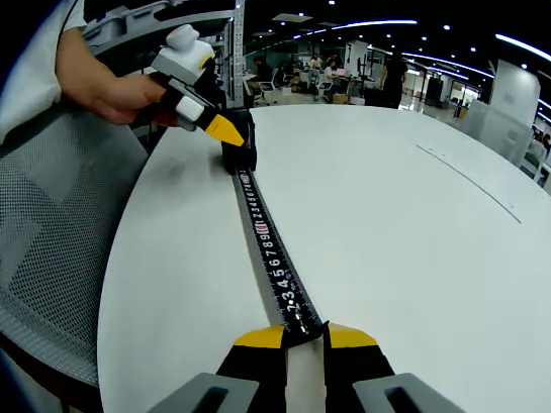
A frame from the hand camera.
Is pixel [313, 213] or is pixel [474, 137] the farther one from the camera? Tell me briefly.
Pixel [474, 137], by depth.
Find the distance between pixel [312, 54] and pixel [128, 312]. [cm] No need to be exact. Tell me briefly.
Close to 655 cm.
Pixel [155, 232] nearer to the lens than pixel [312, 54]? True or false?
true
